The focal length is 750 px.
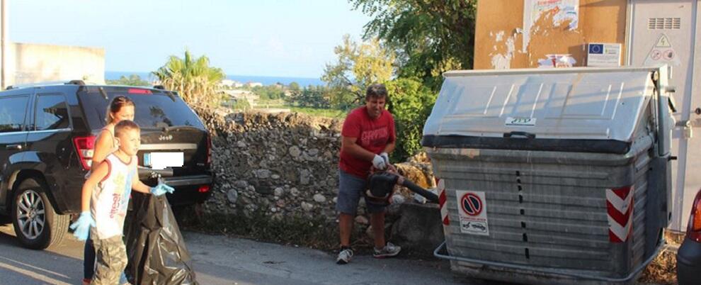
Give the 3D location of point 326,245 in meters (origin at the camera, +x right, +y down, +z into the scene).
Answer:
(-0.26, 1.12, 8.16)

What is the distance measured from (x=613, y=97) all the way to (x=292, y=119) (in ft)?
14.2

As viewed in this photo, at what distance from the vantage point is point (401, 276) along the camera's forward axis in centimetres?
689

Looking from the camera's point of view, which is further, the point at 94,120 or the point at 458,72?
the point at 94,120

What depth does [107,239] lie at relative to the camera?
5512 mm

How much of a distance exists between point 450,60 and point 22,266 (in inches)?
381

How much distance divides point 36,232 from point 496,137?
5.21 metres

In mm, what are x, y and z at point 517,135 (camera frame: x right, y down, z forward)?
(1243, -50, 5617)

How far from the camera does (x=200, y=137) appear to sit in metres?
8.56

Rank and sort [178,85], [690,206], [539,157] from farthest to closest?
[178,85] > [690,206] > [539,157]

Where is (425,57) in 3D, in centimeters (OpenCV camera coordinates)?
(161, -182, 1611)

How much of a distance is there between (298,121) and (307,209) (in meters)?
1.04

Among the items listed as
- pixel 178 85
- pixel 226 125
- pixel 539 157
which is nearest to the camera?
pixel 539 157

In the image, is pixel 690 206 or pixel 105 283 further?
pixel 690 206

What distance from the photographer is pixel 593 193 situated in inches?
213

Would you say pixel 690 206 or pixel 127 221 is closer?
pixel 127 221

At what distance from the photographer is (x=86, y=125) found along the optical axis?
7.75m

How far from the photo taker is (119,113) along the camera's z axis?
610cm

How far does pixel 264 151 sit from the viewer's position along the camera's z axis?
30.1 ft

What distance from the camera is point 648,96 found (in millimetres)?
5586

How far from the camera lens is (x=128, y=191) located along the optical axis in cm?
567

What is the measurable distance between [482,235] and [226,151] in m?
4.44

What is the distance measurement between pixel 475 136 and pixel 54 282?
13.1 ft
